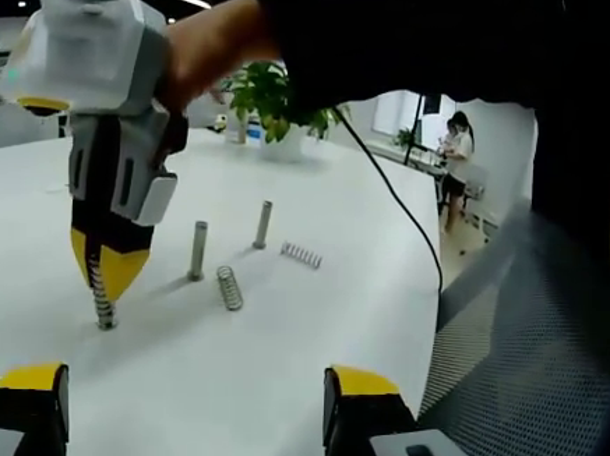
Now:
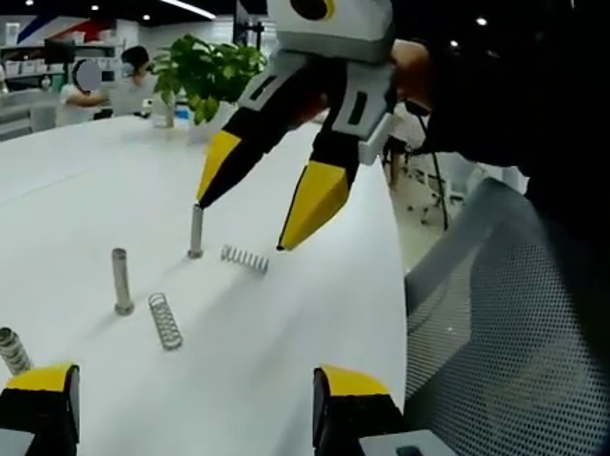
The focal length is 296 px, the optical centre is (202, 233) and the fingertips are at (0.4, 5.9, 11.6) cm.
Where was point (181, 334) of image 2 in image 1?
[243, 301]
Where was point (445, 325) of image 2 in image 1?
[472, 337]
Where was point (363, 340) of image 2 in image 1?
[394, 339]
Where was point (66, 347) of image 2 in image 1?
[142, 301]
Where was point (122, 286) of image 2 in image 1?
[198, 254]
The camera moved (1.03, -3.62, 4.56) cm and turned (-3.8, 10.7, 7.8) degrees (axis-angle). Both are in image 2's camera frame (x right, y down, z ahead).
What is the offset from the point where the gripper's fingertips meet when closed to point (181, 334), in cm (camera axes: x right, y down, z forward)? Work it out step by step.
Match in image 1: (243, 301)
Lens distortion: small
Without the rotation = (243, 301) rotated by (3.8, -10.7, -7.8) degrees = (195, 278)
Shift in y = 278 - 334 = -56 px
Pixels from centre = 278 - 233 = 45 px
Depth = (focal length * move down - pixels from centre * move ahead) / shift = (296 * (-3.62) - 45 * 4.56) / (-56) = (-1071.52 - 205.2) / (-56) = -1276.72 / (-56) = 22.8 cm
Right of the camera: about -1.7 cm
Down from the camera: about 8.2 cm
From the fingertips = (right, down, depth) - fingertips = (-1.7, 8.2, 22.8) - (0.4, 5.9, 11.6) = (-2.1, 2.3, 11.2) cm
Would closing now pinch that exact spot? no
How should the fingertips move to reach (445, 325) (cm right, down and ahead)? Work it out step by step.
Match in image 1: (472, 337)
Lens distortion: too large to triangulate
Estimated depth: about 20.6 cm
Right of the camera: about 24.0 cm
Down from the camera: about 9.1 cm
From the fingertips = (right, down, depth) - fingertips = (24.0, 9.1, 20.6) - (0.4, 5.9, 11.6) = (23.6, 3.2, 9.0) cm
Would closing now pinch that exact spot? no
